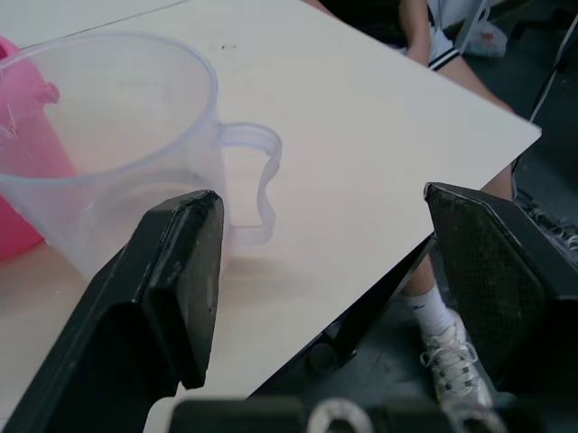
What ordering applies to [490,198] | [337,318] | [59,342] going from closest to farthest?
1. [59,342]
2. [490,198]
3. [337,318]

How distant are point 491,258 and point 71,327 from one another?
7.4cm

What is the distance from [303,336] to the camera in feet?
0.622

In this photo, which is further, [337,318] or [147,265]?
[337,318]

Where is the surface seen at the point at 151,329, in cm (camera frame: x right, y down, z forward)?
(-2.2, 1.9, 5.8)

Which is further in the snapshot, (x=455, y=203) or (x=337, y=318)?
(x=337, y=318)

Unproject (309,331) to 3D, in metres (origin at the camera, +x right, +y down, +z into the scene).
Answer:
(0.011, 0.063, 0.191)

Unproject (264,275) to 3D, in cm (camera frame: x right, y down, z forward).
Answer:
(-1.4, 3.6, 21.0)

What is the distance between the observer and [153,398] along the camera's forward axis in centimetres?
6.7

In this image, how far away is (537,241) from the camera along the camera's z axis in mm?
63

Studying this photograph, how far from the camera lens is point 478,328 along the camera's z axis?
73 millimetres

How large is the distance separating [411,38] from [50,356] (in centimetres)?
99.9

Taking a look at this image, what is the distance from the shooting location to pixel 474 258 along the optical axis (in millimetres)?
74

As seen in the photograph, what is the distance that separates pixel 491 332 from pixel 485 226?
0.020 m

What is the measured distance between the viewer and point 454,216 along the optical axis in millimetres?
84

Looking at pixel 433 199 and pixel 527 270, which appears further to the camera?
pixel 433 199

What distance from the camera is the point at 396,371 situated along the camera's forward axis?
3.103ft

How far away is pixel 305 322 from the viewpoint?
0.194 metres

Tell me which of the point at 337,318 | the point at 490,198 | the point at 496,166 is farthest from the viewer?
the point at 496,166

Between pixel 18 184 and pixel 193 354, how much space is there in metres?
0.078

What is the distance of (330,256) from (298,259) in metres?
0.020

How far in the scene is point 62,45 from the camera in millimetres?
139
